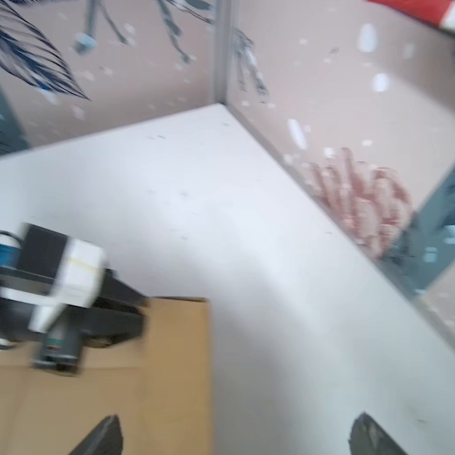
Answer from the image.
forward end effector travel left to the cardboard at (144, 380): 9.2 cm.
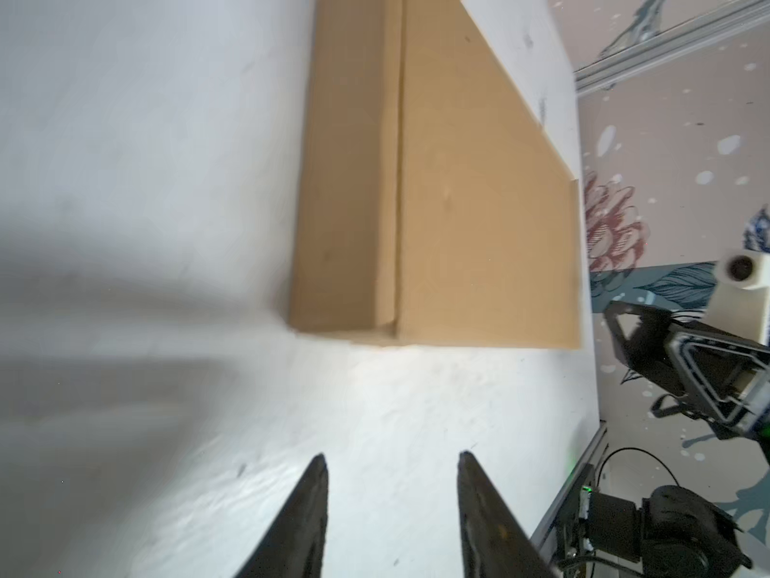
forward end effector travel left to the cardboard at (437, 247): 5.6 cm.
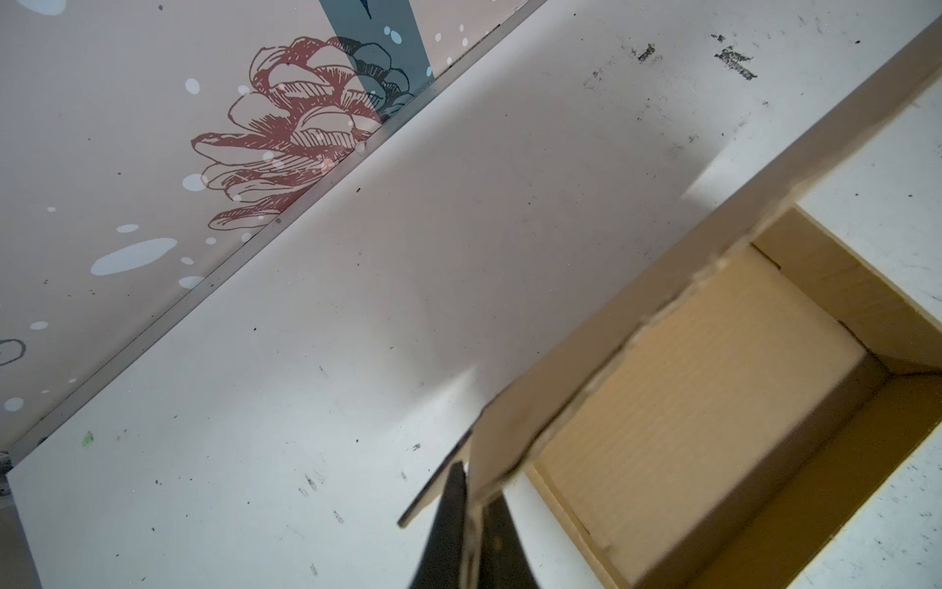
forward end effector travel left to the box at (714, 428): 12.9 cm.
